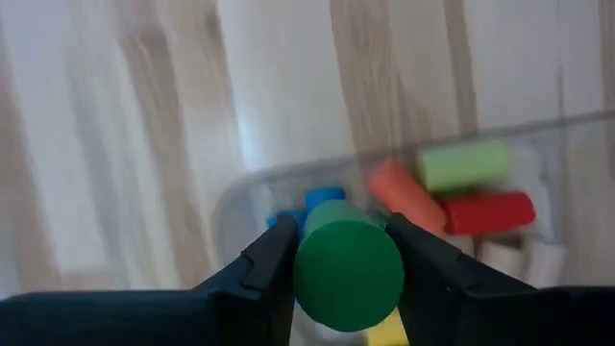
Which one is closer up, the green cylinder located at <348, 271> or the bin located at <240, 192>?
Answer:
green cylinder
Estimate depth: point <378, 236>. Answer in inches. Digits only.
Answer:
3
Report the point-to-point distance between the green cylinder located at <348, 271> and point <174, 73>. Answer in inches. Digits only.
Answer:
9
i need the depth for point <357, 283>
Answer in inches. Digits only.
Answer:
3
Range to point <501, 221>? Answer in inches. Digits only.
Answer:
9
